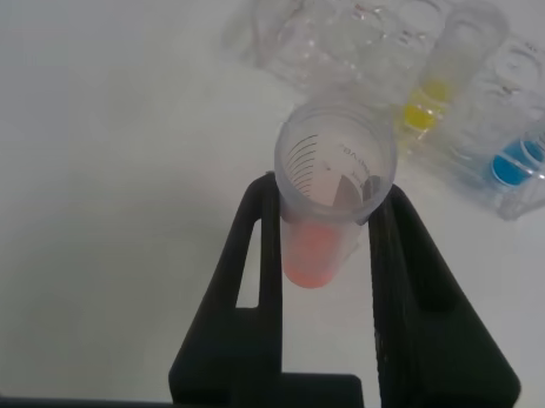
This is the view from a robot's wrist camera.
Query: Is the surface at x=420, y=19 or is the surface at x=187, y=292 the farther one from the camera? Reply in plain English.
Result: The surface at x=420, y=19, I'd say.
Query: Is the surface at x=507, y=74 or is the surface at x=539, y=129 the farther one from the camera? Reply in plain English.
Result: The surface at x=507, y=74, I'd say.
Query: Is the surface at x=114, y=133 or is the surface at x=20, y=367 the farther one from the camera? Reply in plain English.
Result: The surface at x=114, y=133, I'd say.
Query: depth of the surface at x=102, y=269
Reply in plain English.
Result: Maybe 28.8 cm.
